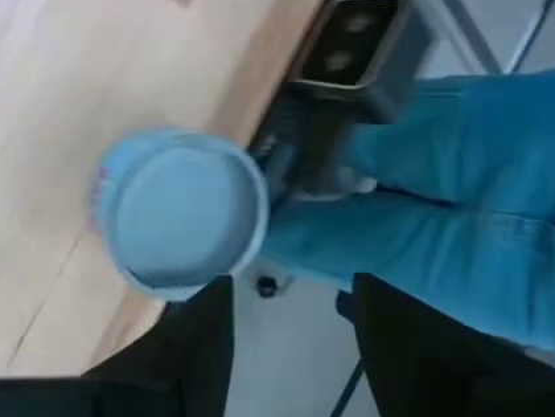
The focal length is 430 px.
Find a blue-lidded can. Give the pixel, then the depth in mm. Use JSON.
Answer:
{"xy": [180, 215], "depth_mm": 159}

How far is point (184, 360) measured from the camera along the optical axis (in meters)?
0.062

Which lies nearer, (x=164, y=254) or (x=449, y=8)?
(x=164, y=254)

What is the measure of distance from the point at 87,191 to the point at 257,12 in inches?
4.18

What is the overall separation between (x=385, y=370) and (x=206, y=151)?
0.101 metres

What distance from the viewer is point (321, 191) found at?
18.7 cm

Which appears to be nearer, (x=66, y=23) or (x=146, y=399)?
(x=146, y=399)

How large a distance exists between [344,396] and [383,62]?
1590mm

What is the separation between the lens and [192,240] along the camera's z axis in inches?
6.47

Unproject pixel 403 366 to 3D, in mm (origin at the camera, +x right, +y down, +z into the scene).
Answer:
(23, 29, 78)

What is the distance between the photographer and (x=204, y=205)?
164 millimetres

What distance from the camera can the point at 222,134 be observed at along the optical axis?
195 mm

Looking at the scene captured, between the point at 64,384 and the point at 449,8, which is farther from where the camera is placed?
the point at 449,8

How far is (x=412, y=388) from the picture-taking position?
0.075 m

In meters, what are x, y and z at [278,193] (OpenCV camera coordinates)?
(0.000, -0.006, 0.195)

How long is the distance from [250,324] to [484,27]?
4.216 ft

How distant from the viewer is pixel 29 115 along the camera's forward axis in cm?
14.6

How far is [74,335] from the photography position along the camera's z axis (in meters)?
0.175
